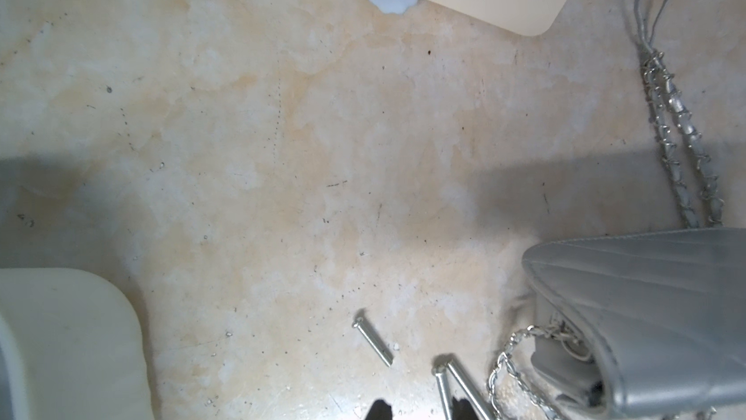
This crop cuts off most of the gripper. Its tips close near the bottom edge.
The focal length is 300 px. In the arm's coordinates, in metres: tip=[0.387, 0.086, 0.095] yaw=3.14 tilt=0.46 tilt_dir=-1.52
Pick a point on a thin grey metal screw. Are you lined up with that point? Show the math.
Thin grey metal screw: pixel (362, 323)
Going straight down, the gripper lands at: (409, 340)
Offset right in the picture ≈ -0.028 m
Offset up in the picture ≈ 0.009 m
Picture right, in the arm's axes = (cos(yaw), sin(yaw)) = (cos(3.14), sin(3.14)) = (-1.000, 0.002)
Picture up, in the arm's axes = (-sin(yaw), cos(yaw)) = (-0.002, -1.000)
Move = offset right · picture right + offset up · picture up = -0.028 · (-1.000, 0.002) + 0.009 · (-0.002, -1.000) = (0.028, -0.009) m
New position = tip + move = (0.387, 0.086) + (0.028, -0.009) = (0.415, 0.077) m
Length of the move = √(0.028² + (-0.009)²) = 0.029 m
Lined up (within 0.02 m)? 0.029 ≥ 0.02, so no
